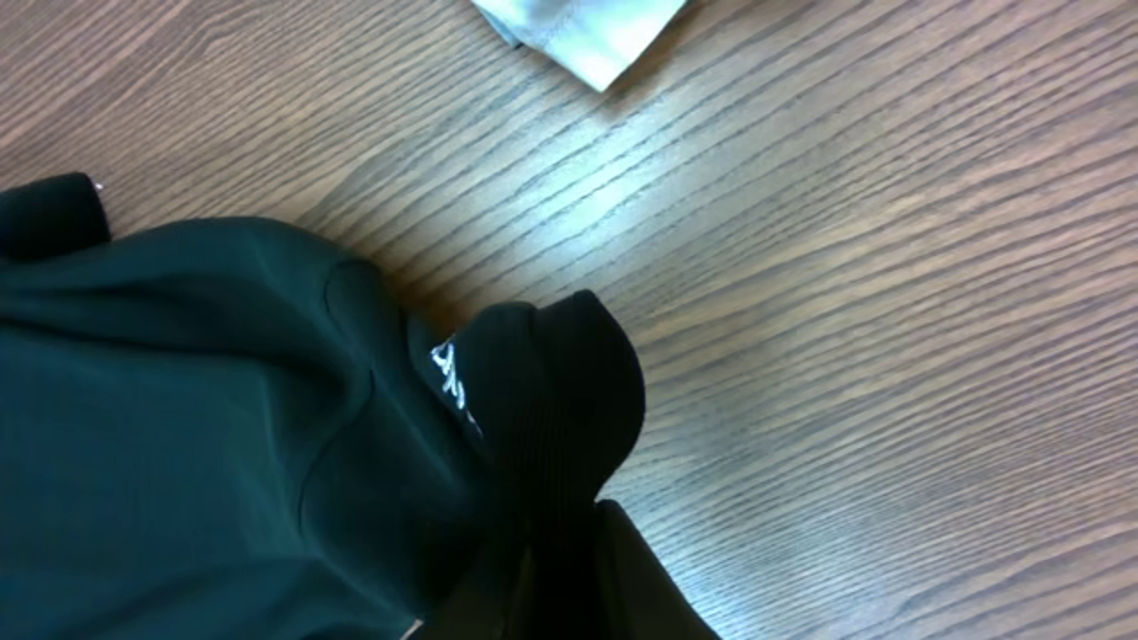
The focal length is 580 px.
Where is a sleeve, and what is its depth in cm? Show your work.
Pixel: (54, 219)
Endpoints: (39, 182), (57, 255)
Size in the image = √((57 − 39)² + (255 − 182)²) = 75 px
Actual size ≈ 3.5 cm
Distance = focal length × actual size ÷ size in the image = 580 × 3.5 ÷ 75 = 27.1 cm
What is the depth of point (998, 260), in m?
0.233
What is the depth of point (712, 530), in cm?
26.3
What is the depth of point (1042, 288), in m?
0.232
